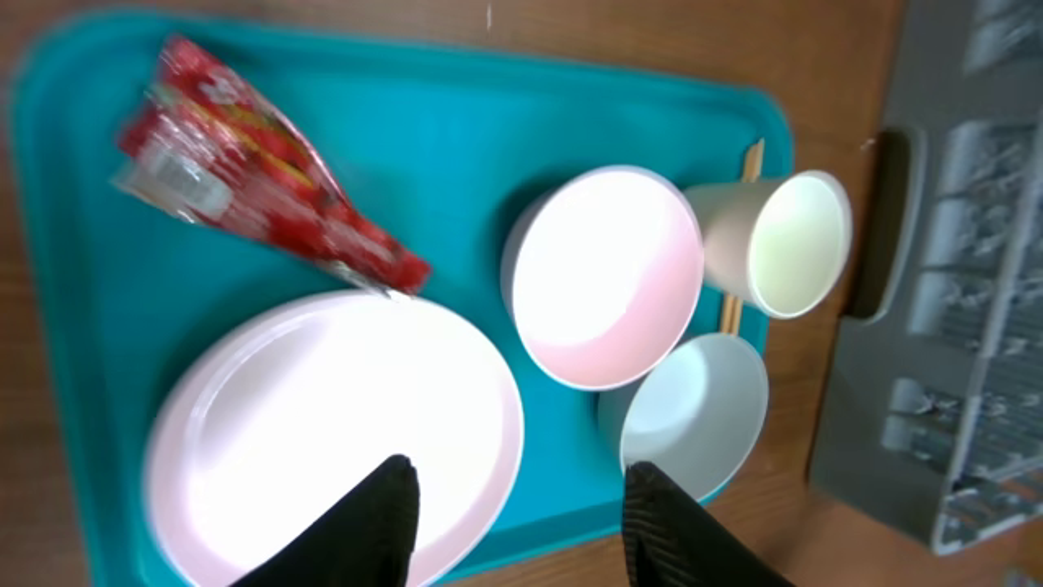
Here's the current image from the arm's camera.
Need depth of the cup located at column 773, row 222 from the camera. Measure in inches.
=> 11.1 in from the camera.
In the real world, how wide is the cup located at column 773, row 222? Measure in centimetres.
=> Probably around 8.1 cm.
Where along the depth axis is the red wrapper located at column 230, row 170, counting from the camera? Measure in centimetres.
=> 22.2 cm from the camera.
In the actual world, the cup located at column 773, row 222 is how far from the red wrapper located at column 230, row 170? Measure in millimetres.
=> It comes to 265 mm.
